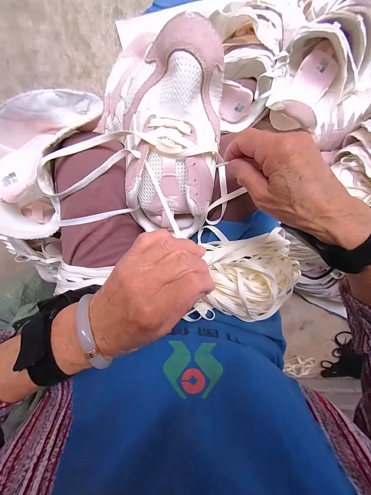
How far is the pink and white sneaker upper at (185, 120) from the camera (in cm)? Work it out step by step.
Opposite edges: (179, 14), (168, 229)
Physical size ≈ 26.2 cm
Apparent size = √((179 - 168)² + (229 - 14)²) = 215 px
Focal length ≈ 210 px
Depth = focal length · physical size / apparent size = 210 · 26.2 / 215 = 25.6 cm
